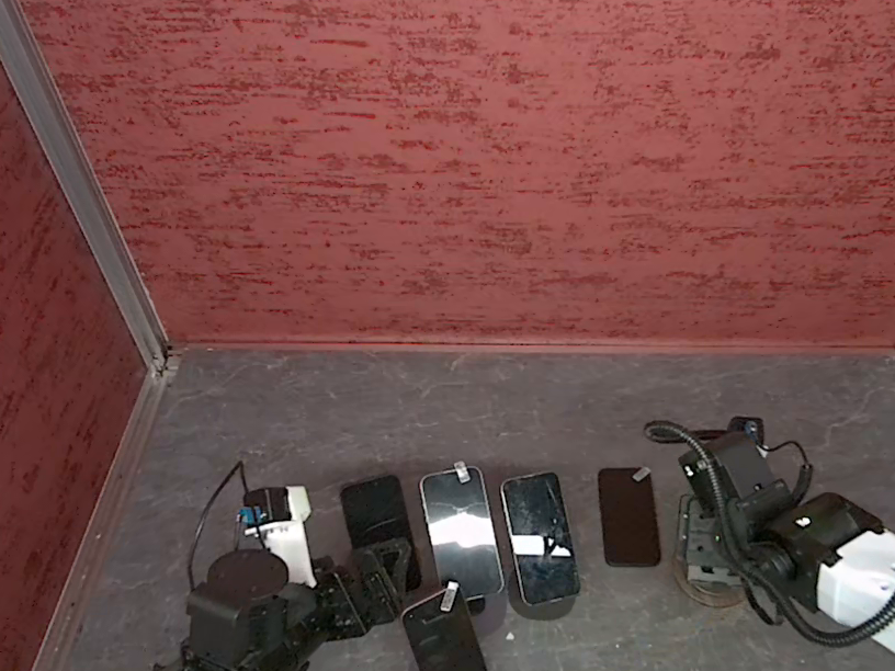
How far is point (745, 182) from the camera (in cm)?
103.0
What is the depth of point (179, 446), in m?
1.126
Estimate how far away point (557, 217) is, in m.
1.072
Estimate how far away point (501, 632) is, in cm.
93.9
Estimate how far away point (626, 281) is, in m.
1.159
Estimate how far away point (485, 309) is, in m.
1.208
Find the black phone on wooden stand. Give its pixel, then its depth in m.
(375, 515), 0.916 m
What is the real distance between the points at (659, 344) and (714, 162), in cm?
33.4
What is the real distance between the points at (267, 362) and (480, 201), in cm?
42.4
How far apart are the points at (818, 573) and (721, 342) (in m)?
0.746
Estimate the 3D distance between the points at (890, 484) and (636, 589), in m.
0.397
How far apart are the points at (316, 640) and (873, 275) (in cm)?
94.3
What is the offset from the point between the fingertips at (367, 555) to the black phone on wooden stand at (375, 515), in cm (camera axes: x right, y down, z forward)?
-1.5, -2.3, 14.0
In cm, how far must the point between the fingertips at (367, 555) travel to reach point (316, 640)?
12.9
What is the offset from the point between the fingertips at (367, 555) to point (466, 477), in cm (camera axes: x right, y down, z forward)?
9.1, -6.8, 13.0
